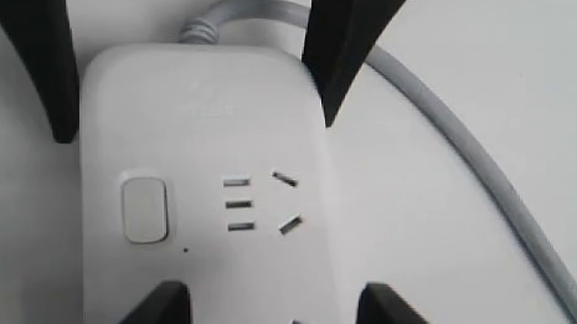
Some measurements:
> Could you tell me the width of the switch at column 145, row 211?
0.01 m
